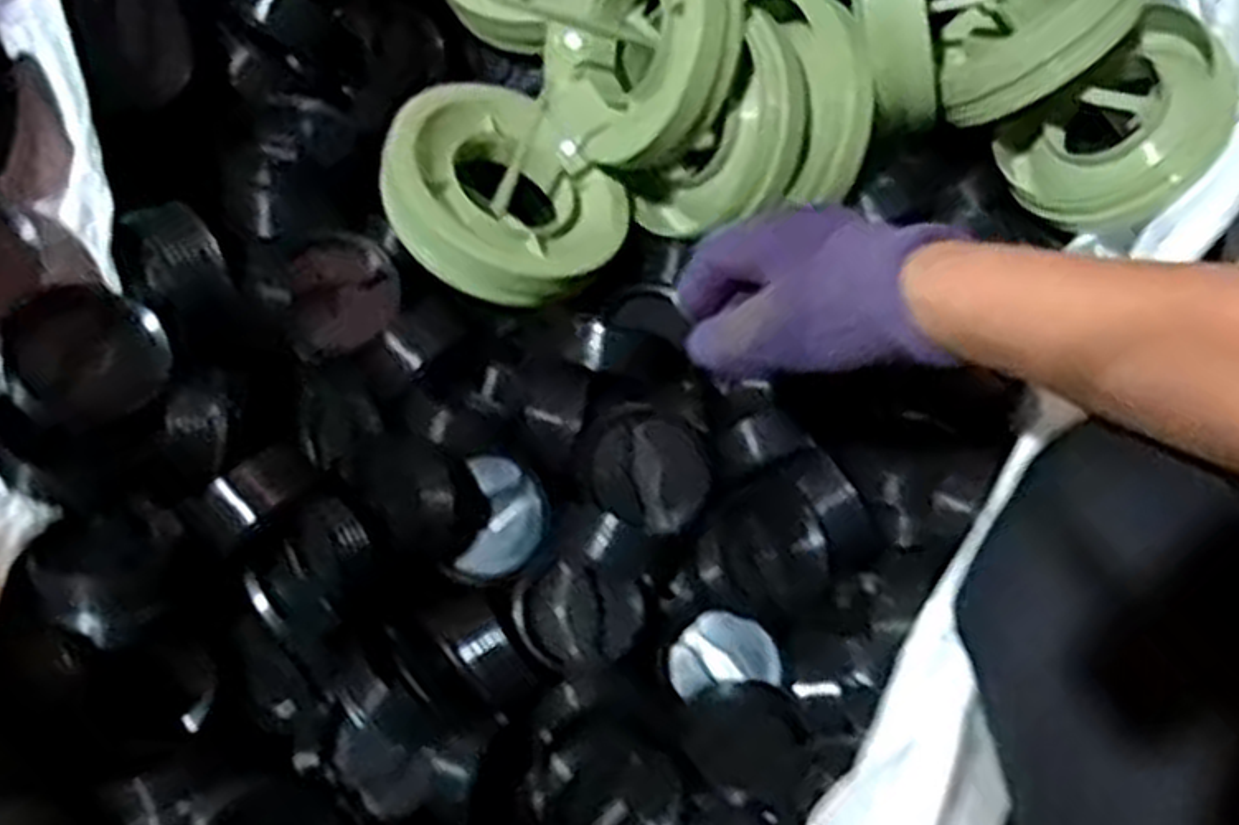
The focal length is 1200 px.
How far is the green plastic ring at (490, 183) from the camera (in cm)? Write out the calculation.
Opposite edges: (403, 108), (583, 284)
True size: about 14.1 cm
Size in the image = sqrt((583 - 403)^2 + (284 - 108)^2) = 252 px
Depth = focal length * true size / size in the image = 1200 * 14.1 / 252 = 67.1 cm
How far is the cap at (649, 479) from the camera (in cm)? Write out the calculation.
Opposite edges: (649, 407), (649, 535)
True size: about 6.8 cm
Size in the image = 535 - 407 = 128 px
Depth = focal length * true size / size in the image = 1200 * 6.8 / 128 = 63.8 cm
